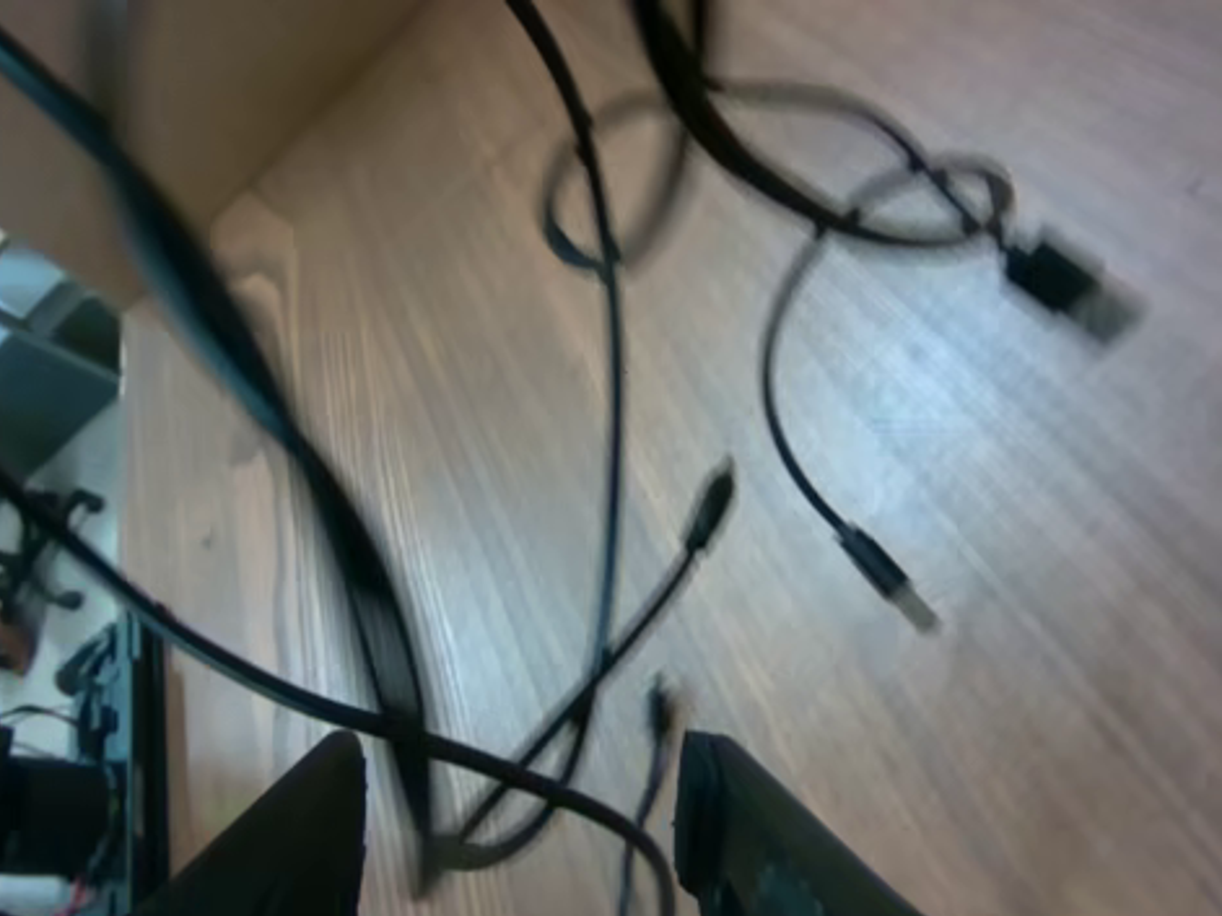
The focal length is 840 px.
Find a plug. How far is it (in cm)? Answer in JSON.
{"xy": [1052, 271], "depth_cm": 31.7}
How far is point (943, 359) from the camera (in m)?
0.331
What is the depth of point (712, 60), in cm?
47.9
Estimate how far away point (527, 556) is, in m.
0.416
